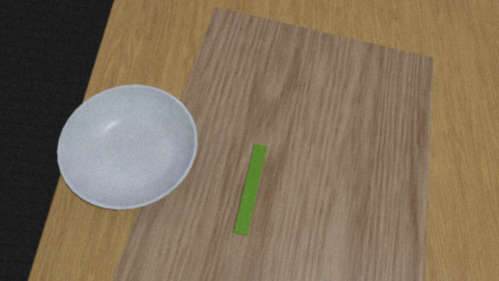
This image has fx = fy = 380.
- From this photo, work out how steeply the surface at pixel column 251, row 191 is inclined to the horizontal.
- 0 deg
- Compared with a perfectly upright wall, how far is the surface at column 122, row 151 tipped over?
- 90 deg
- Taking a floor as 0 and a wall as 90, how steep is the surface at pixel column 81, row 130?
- 48 deg
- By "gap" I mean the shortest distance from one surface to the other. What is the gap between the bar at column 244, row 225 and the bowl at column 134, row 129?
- 6.5 cm
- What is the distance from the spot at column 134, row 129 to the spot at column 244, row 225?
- 17.1 cm
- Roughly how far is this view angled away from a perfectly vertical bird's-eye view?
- 25 deg
